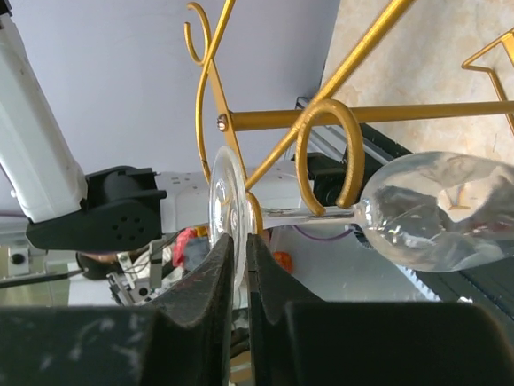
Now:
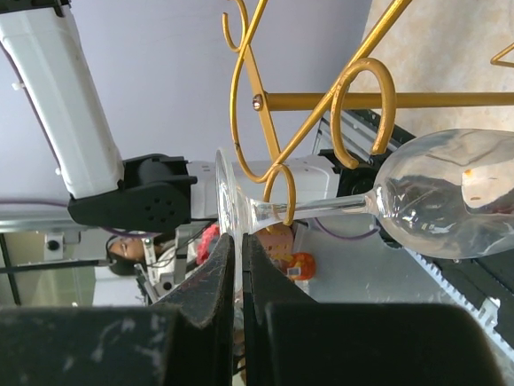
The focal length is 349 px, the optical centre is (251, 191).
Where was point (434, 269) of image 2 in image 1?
[409, 270]
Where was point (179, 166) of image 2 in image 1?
[147, 179]
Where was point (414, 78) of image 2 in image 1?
[384, 78]
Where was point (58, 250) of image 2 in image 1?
[24, 264]
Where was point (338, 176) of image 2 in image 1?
[312, 182]
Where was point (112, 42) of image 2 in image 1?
[71, 42]
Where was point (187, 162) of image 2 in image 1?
[156, 174]
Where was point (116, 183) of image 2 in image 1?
[78, 203]
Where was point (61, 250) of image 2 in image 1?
[27, 263]
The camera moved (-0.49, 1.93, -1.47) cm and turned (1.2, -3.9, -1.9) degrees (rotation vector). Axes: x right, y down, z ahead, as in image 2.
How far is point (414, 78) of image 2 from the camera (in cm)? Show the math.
Match in image 1: (384, 78)
Lens distortion: small
Corrected for the turn = (384, 78) rotated by (-1.2, 3.9, 1.9) degrees = (415, 88)
Shift in y = 88 - 78 = 10 px
Pixels from centre = 88 - 191 = -103 px
Depth = (focal length * move down - pixels from centre * move ahead) / shift = (349 * 1.93 - (-103) * (-1.47)) / 10 = (673.57 - 151.41) / 10 = 522.16 / 10 = 52.2 cm
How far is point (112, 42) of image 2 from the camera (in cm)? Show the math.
Match in image 1: (71, 42)
Lens distortion: small
Corrected for the turn = (71, 42) rotated by (-1.2, 3.9, 1.9) degrees = (106, 50)
Shift in y = 50 - 42 = 8 px, too small to triangulate
Depth: about 59.4 cm
